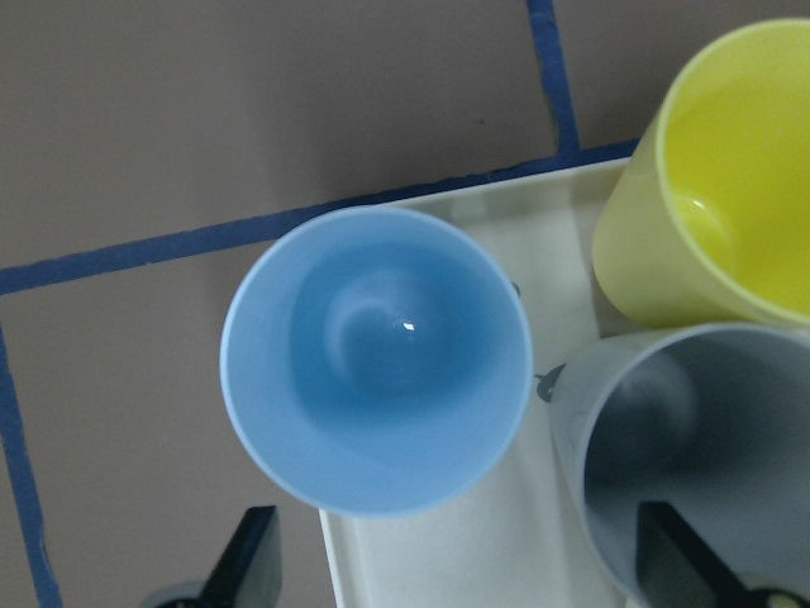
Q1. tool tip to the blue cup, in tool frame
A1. left 2.5 centimetres, up 3.2 centimetres, forward 6.1 centimetres

